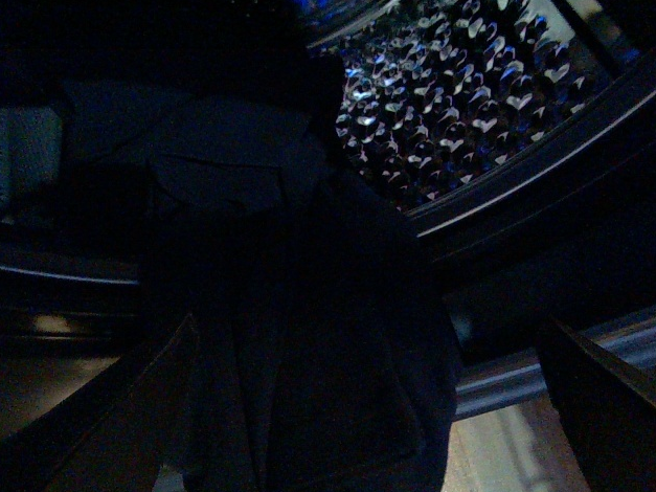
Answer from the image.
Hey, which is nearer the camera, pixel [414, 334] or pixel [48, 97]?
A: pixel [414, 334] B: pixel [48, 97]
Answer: A
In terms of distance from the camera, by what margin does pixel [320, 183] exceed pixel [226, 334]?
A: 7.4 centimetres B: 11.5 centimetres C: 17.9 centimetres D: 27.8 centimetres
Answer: B
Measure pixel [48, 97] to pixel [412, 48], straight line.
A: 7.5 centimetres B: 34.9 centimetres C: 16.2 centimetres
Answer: B
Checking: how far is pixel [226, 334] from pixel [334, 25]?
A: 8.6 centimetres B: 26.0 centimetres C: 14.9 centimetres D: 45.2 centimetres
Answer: D
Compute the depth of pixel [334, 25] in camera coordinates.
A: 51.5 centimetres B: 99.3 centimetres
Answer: A
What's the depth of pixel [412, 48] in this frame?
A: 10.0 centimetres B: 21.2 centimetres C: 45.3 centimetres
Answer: C
